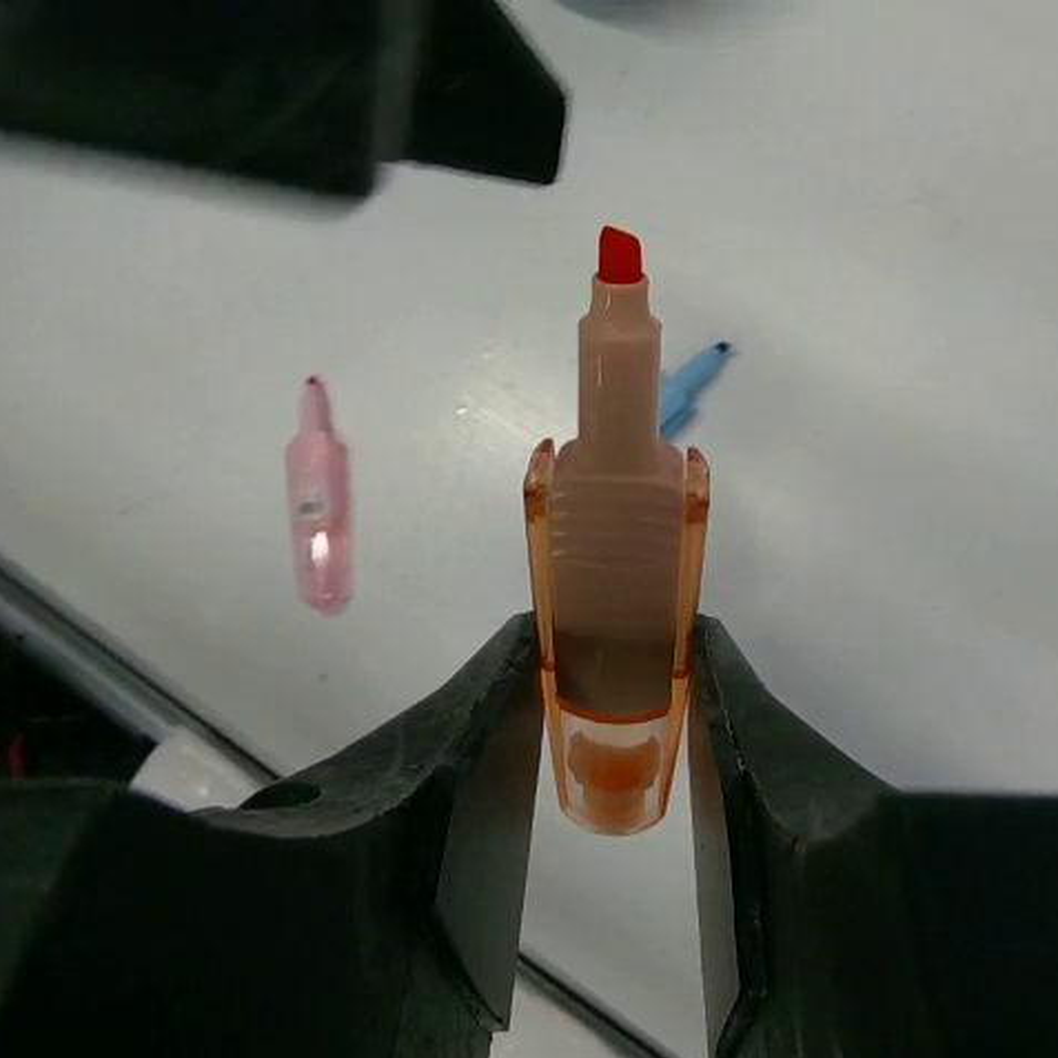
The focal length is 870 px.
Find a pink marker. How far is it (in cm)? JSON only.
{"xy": [316, 455], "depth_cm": 42.6}
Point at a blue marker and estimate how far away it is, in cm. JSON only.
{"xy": [682, 387], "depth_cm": 40.2}
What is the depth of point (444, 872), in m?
0.07
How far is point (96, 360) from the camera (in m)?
0.47
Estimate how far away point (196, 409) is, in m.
0.45
